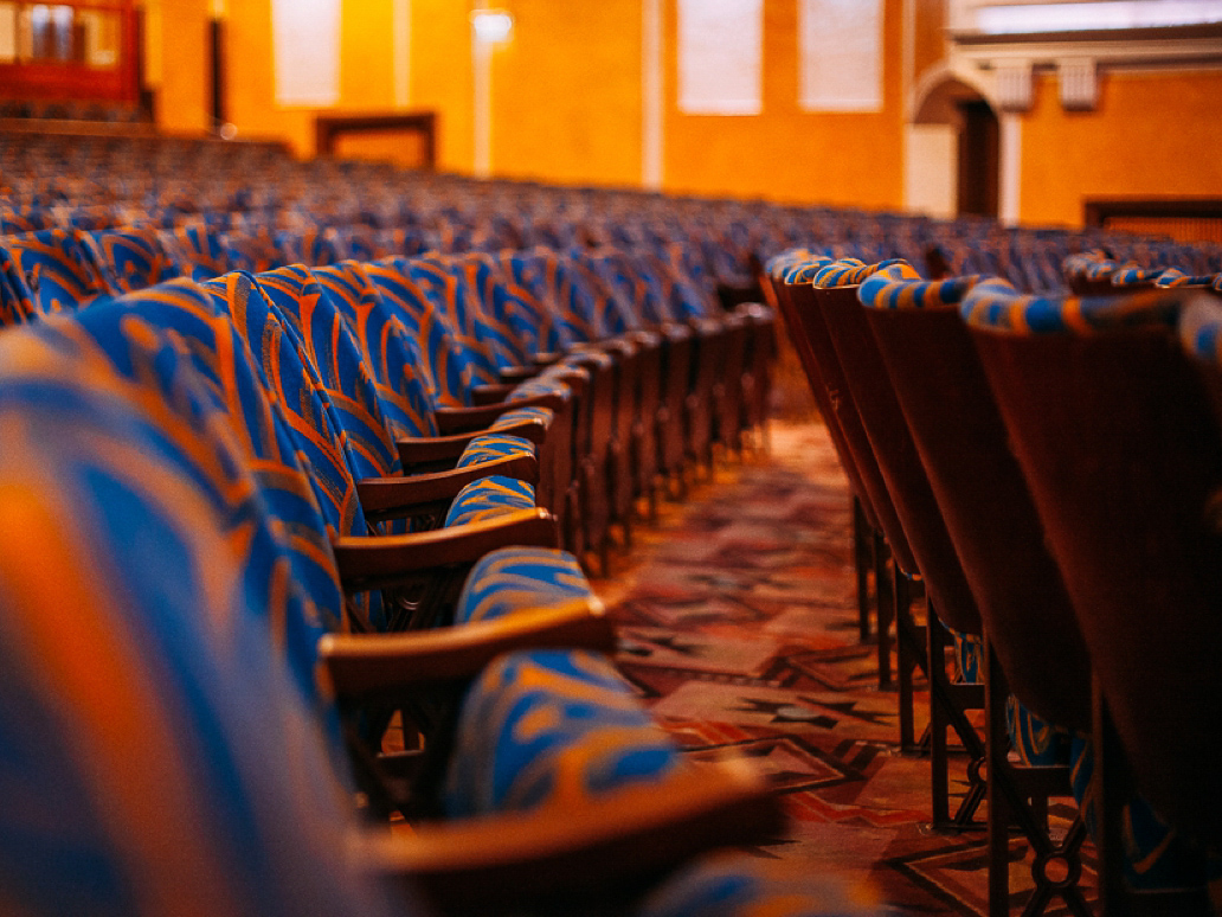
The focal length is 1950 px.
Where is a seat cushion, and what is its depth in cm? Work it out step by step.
Location: (552, 736)
Edge pixels: (455, 752), (654, 722)
Apparent size = sqrt((654 - 455)**2 + (752 - 722)**2) = 201 px
Physical size ~ 21.3 cm
Distance from the camera = focal length * physical size / apparent size = 1950 * 21.3 / 201 = 206.6 cm
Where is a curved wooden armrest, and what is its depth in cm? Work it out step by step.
Location: (460, 647)
Edge pixels: (328, 669), (610, 622)
Apparent size = sqrt((610 - 328)**2 + (669 - 622)**2) = 286 px
Physical size ~ 32.6 cm
Distance from the camera = focal length * physical size / apparent size = 1950 * 32.6 / 286 = 222.3 cm
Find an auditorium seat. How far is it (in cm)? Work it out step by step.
Location: (915, 527)
Edge pixels: (847, 263), (971, 822)
Apparent size = sqrt((971 - 847)**2 + (822 - 263)**2) = 573 px
Physical size ~ 90.8 cm
Distance from the camera = focal length * physical size / apparent size = 1950 * 90.8 / 573 = 309.0 cm
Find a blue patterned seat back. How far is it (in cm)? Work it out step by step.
Location: (236, 456)
Edge pixels: (145, 289), (319, 701)
Apparent size = sqrt((319 - 145)**2 + (701 - 289)**2) = 447 px
Physical size ~ 49.9 cm
Distance from the camera = focal length * physical size / apparent size = 1950 * 49.9 / 447 = 217.7 cm
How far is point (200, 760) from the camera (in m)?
1.612
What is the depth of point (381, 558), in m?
2.750
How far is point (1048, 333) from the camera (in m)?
2.164
